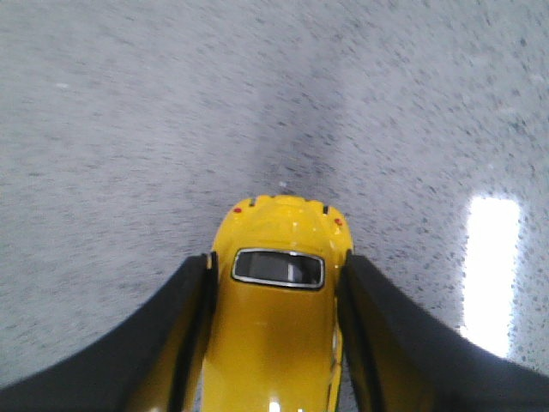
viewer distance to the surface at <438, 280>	8.7 inches
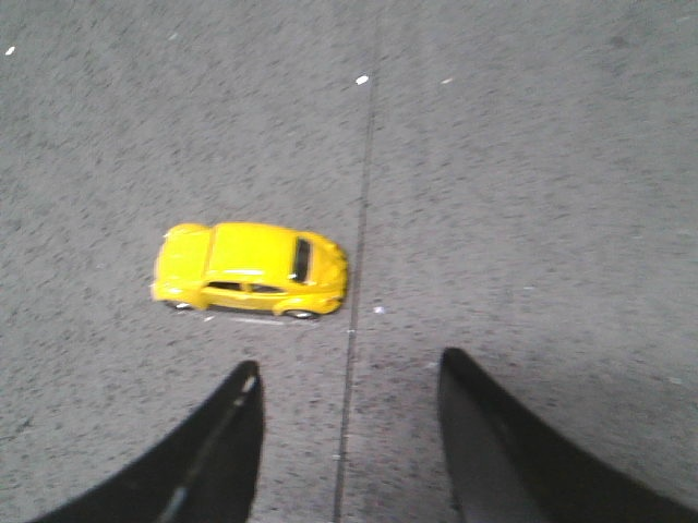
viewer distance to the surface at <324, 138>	14.1 inches
